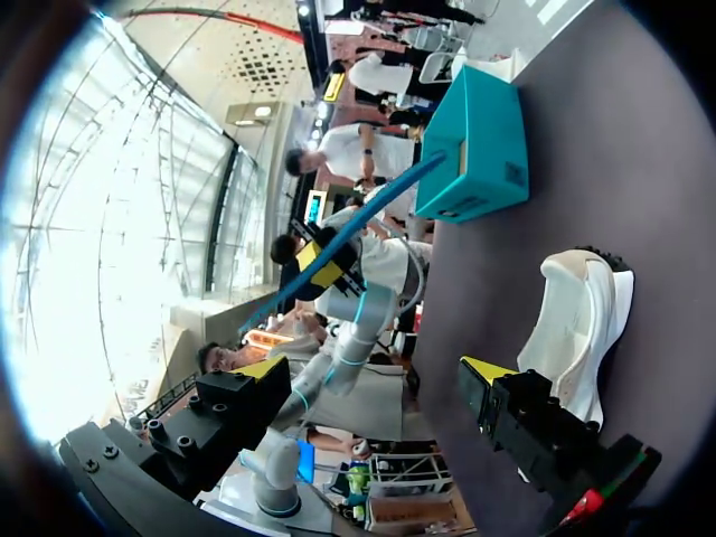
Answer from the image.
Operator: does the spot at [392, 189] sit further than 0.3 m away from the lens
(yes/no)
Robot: no
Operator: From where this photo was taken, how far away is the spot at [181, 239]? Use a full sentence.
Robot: The spot at [181, 239] appears at a camera distance of 4.02 m.
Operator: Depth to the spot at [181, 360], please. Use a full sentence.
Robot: The distance between the lens and the spot at [181, 360] is 3.59 m.
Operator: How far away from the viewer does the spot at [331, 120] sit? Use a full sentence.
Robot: The depth of the spot at [331, 120] is 5.54 m.
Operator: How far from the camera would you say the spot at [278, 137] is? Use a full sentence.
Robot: Seen from the camera, the spot at [278, 137] lies at a depth of 5.38 m.
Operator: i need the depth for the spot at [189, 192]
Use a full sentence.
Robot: The camera depth at the spot at [189, 192] is 4.14 m.
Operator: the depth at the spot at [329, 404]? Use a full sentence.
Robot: The range from the camera to the spot at [329, 404] is 0.88 m.
